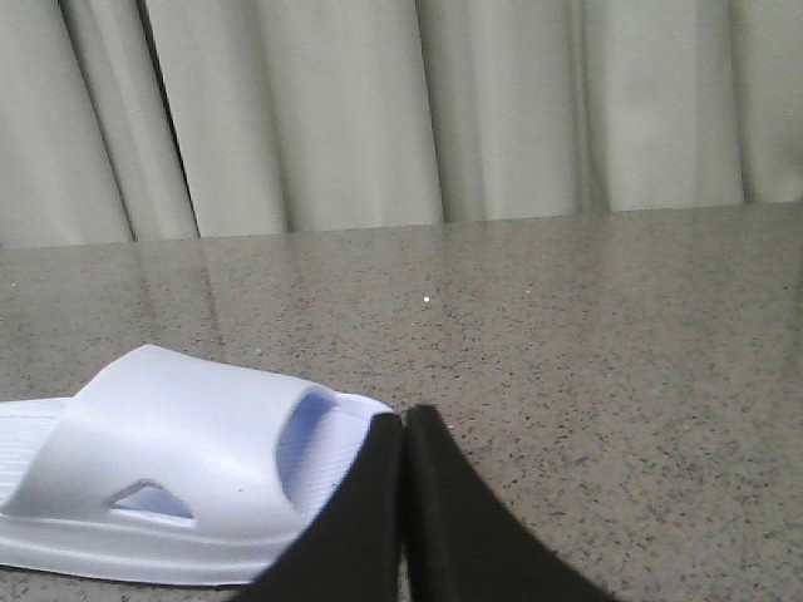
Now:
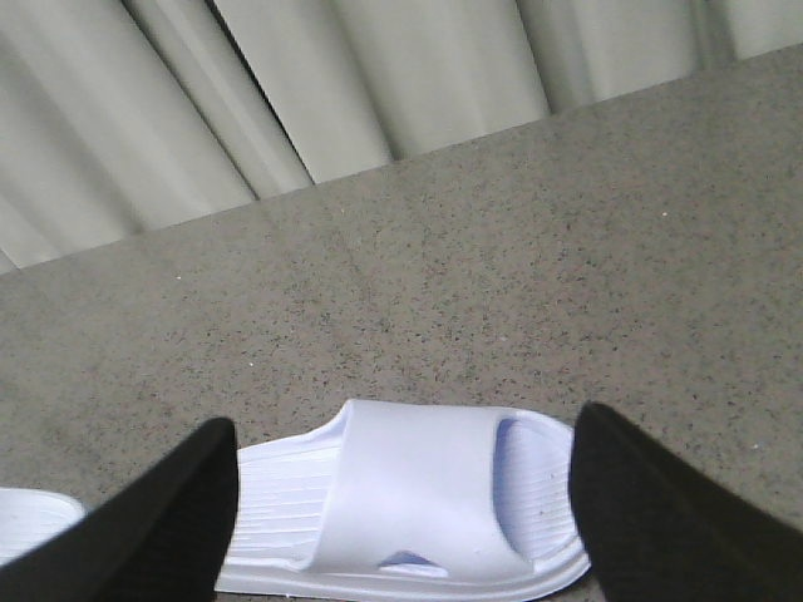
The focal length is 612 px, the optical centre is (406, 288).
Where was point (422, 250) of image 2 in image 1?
[289, 291]
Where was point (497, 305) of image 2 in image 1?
[350, 335]
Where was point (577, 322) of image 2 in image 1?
[426, 354]
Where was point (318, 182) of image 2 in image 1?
[203, 236]
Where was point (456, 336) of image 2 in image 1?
[297, 354]
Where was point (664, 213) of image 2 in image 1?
[527, 291]
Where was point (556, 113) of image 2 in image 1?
[449, 222]
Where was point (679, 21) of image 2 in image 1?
[565, 166]
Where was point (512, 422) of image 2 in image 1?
[330, 405]
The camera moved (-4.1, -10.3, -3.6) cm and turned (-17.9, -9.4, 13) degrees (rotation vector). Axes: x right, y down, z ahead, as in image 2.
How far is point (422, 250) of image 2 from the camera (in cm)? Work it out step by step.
Match in image 1: (289, 291)
Lens distortion: small
With the camera's turn undone = (289, 291) rotated by (17.9, 9.4, -13) degrees = (370, 113)
Parallax in y = 113 - 250 = -137 px
Pixels from centre = 113 - 288 = -175 px
Depth = (focal length · move down - pixels from centre · move ahead) / parallax = (612 · (-10.3) - (-175) · (-3.6)) / (-137) = (-6303.6 - 630) / (-137) = -6933.6 / (-137) = 50.6 cm
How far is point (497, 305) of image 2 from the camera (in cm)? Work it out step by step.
Match in image 1: (350, 335)
Lens distortion: small
With the camera's turn undone = (350, 335) rotated by (17.9, 9.4, -13) degrees = (441, 142)
Parallax in y = 142 - 305 = -163 px
Pixels from centre = 142 - 288 = -146 px
Depth = (focal length · move down - pixels from centre · move ahead) / parallax = (612 · (-10.3) - (-146) · (-3.6)) / (-163) = (-6303.6 - 525.6) / (-163) = -6829.2 / (-163) = 41.9 cm
